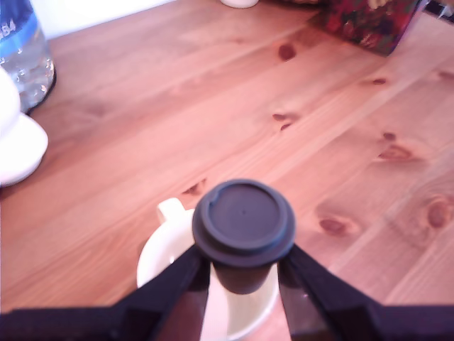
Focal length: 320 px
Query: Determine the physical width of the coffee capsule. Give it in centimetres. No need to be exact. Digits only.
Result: 4
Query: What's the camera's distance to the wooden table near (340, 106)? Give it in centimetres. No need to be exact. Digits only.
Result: 40
